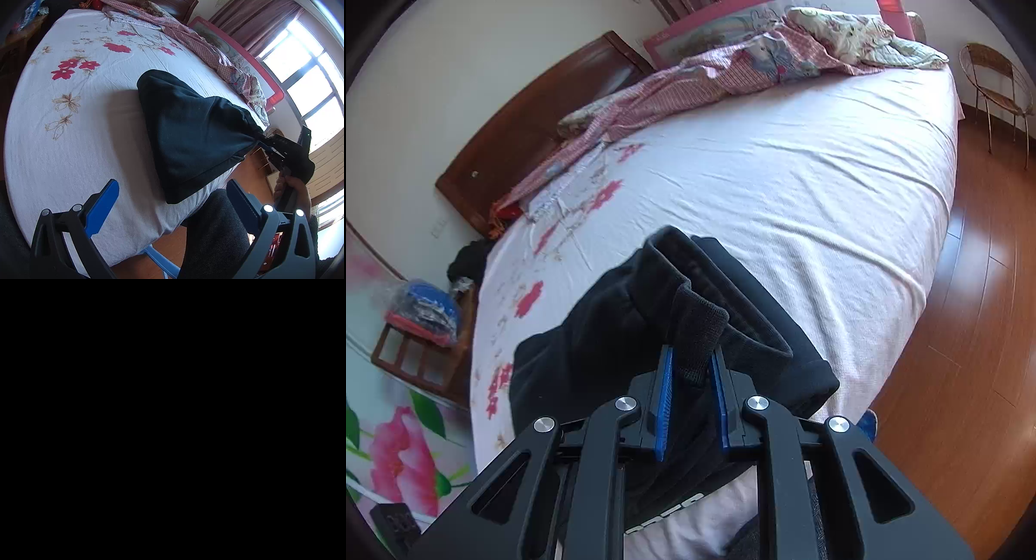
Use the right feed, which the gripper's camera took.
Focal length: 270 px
The depth of the wooden headboard at (527, 129) is 1367 mm.
Relative to the camera, the pink checked blanket at (691, 82) is deeper than point (915, 252) by 439 mm.
The distance from point (780, 168) to point (826, 366) is 283 mm.
Of point (573, 249) and point (893, 285), the more remote from the camera is point (573, 249).
Along the camera's viewing axis, point (826, 366) is 159 mm out.
The camera sees point (780, 168) at a depth of 332 mm.
